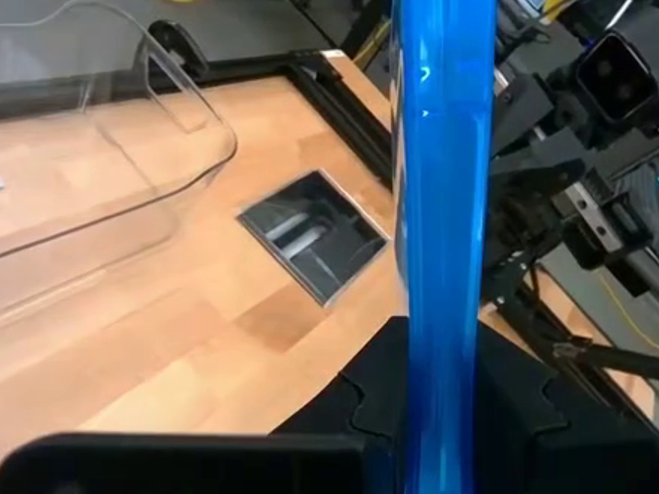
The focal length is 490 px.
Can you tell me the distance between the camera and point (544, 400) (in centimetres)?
6.3

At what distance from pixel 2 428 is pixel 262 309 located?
7.98 inches

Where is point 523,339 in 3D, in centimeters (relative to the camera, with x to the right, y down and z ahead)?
(25.5, 12.1, 61.8)

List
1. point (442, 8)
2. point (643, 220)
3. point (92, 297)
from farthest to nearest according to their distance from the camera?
point (92, 297), point (643, 220), point (442, 8)

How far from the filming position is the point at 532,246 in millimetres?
558

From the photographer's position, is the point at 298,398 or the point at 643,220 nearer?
the point at 643,220

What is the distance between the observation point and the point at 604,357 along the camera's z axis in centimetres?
58.0

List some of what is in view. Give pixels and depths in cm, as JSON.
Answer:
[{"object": "case", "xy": [441, 154], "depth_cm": 7.2}]

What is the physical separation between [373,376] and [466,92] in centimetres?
4.5

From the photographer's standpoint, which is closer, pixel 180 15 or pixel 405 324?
pixel 405 324

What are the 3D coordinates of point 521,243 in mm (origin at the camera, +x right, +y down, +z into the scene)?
(232, -4, 568)

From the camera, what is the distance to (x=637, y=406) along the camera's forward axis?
0.643m

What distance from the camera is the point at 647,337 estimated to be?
2690mm

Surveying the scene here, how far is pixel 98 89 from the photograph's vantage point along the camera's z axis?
1.572 ft

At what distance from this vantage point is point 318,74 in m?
0.691

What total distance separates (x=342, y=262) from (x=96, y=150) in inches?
10.12

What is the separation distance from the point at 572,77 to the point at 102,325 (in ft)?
1.185

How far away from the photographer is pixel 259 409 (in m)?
0.384
